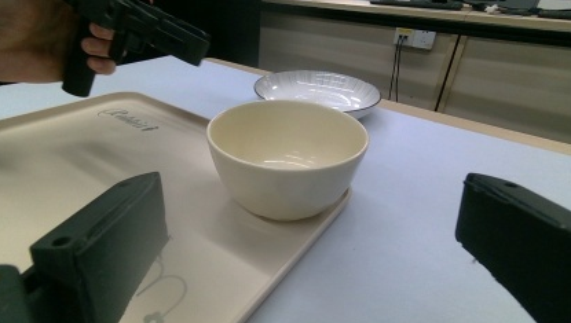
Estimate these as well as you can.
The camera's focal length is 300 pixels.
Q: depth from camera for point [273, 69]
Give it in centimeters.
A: Roughly 189.7 cm from the viewpoint.
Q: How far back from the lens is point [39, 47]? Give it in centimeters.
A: I'd say 26.4 cm.
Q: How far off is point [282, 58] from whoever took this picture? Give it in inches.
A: Roughly 71.9 in from the viewpoint.
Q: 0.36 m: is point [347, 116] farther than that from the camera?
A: No
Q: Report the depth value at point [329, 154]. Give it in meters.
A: About 0.275 m from the camera.
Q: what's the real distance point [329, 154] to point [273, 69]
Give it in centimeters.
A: approx 172.6 cm
